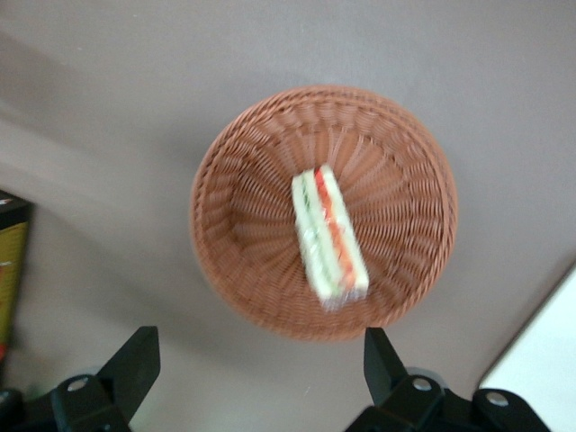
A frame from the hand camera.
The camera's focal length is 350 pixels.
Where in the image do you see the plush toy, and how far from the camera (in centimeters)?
not in frame
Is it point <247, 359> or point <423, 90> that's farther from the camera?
point <247, 359>
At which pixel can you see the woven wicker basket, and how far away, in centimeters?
<391, 198>, 41.2 centimetres
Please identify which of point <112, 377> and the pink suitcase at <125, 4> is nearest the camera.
not in frame
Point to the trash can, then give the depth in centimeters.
trash can not visible
